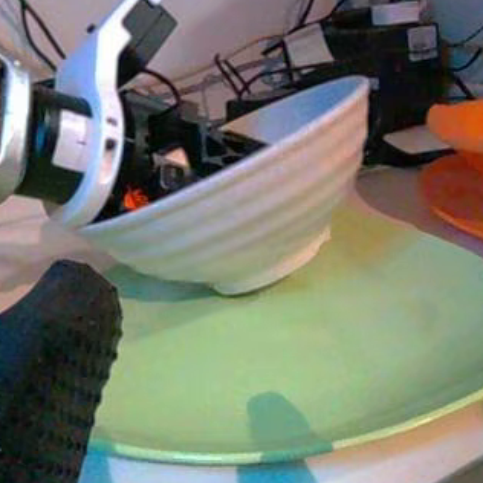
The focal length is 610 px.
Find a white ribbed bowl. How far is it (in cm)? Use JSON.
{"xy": [237, 231], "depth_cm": 25.6}
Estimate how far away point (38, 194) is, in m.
0.266
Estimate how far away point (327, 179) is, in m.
0.264
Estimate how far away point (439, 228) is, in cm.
36.9
